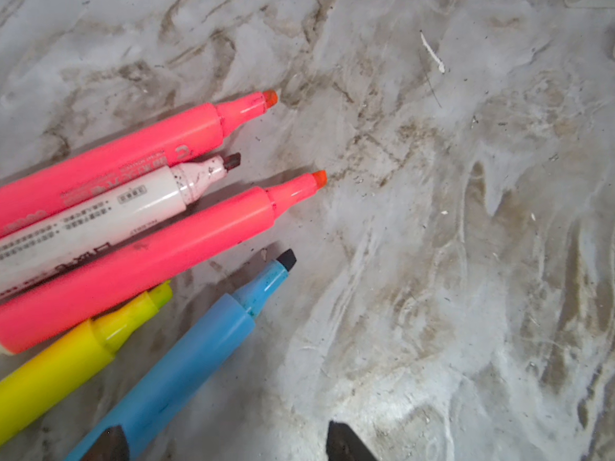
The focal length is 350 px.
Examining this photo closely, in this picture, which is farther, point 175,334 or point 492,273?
point 492,273

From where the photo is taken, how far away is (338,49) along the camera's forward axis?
15.6 centimetres

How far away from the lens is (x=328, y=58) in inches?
6.05

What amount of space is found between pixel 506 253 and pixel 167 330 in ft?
0.45

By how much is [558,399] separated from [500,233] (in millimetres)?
64

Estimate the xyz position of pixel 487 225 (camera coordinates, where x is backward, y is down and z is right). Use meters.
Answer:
(-0.165, -0.001, 0.071)

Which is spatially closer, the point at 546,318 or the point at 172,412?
the point at 172,412

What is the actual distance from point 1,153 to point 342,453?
13.7 centimetres

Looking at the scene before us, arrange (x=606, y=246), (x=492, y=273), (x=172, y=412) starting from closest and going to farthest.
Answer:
(x=172, y=412) → (x=492, y=273) → (x=606, y=246)

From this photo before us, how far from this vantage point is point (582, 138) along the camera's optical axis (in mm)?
188

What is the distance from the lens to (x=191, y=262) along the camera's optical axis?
0.371 ft

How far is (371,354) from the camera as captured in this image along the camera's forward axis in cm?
13.9

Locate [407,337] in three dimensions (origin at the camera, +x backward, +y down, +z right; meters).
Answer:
(-0.145, 0.039, 0.036)

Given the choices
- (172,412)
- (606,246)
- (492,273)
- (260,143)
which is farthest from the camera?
(606,246)

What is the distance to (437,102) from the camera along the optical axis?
0.17 metres

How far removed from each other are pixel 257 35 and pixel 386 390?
13.8 cm

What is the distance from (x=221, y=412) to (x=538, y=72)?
7.54 inches

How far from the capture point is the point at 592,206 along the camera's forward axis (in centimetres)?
18.3

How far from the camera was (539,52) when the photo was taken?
189 mm

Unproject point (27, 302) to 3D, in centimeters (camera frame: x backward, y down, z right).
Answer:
(-9.0, 2.0, -8.4)

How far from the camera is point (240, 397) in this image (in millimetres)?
120

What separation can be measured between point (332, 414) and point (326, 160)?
0.292 feet

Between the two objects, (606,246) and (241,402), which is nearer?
(241,402)
